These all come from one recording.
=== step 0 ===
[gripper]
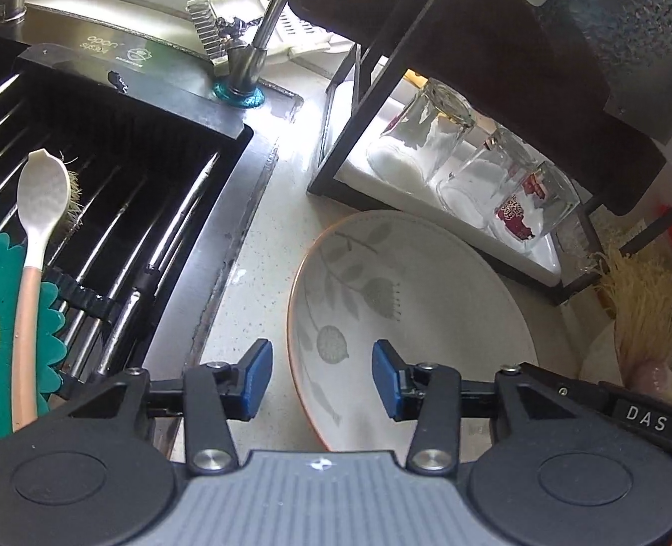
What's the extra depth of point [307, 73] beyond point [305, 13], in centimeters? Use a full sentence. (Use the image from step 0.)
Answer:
The distance from the camera to point [307, 73] minus the distance to point [305, 13] comes out to 10.9 cm.
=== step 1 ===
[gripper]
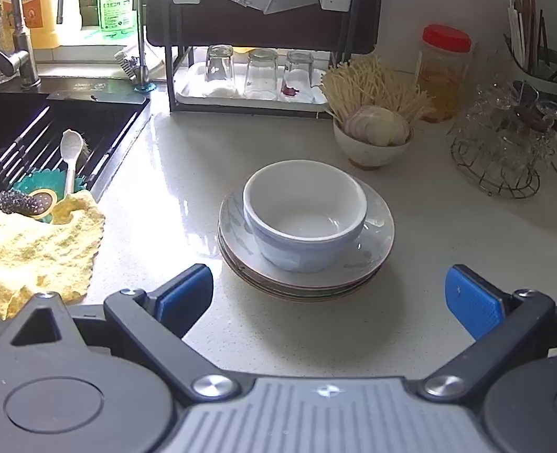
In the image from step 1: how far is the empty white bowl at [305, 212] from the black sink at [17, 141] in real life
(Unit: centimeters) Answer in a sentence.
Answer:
The 3D distance between the black sink at [17, 141] and the empty white bowl at [305, 212] comes to 54.2 cm.
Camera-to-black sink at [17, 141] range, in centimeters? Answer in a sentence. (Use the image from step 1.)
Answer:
The camera sees the black sink at [17, 141] at a depth of 58.0 cm.
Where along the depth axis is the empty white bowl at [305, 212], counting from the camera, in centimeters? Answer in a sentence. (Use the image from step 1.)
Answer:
The distance from the camera to the empty white bowl at [305, 212] is 42.8 cm.
